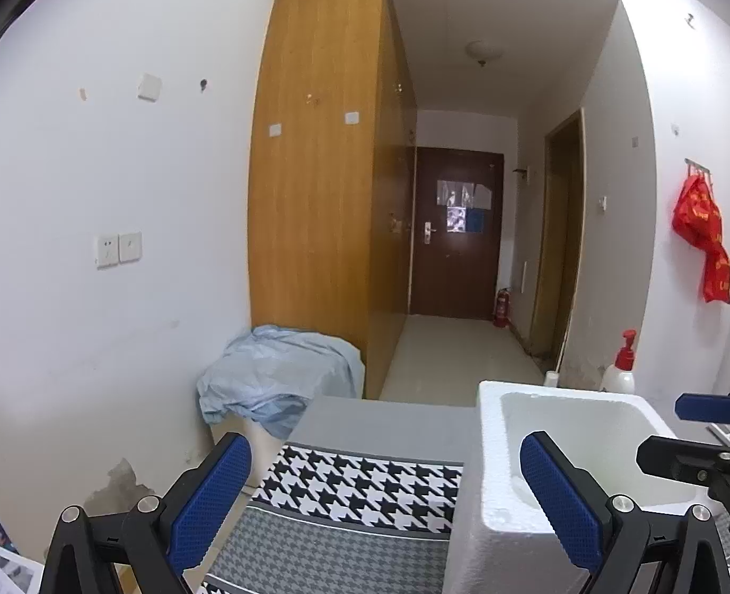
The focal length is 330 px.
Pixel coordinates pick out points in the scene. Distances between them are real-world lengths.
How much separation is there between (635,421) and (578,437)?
0.198 ft

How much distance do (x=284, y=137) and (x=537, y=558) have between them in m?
1.58

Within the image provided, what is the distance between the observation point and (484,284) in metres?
3.72

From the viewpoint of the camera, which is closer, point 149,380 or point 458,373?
point 149,380

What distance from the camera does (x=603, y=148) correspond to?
4.568ft

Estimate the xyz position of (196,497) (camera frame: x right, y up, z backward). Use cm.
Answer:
(-4.7, -5.2, -6.7)

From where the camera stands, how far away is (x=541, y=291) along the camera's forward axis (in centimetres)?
255.5

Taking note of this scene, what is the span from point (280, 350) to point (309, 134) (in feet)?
3.15

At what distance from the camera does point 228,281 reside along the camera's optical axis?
1345mm

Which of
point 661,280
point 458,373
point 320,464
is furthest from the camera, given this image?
point 458,373

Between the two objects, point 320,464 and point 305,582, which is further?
point 320,464

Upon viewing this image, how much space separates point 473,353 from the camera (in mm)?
2765

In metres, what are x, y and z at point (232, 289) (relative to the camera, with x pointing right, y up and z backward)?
(-0.593, 0.045, -1.387)

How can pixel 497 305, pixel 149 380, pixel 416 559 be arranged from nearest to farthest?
pixel 416 559 → pixel 149 380 → pixel 497 305

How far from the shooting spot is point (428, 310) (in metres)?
3.91

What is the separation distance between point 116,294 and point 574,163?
2735mm

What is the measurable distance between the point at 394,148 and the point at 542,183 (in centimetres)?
154.1

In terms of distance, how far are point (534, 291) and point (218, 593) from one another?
3053 millimetres

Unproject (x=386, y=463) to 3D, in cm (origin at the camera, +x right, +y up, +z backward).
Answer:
(2.6, -21.6, -38.7)

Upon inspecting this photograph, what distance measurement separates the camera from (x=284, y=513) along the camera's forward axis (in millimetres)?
294

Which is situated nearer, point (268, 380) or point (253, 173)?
point (268, 380)

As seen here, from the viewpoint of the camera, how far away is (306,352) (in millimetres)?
1324

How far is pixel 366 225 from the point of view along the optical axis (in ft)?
4.47
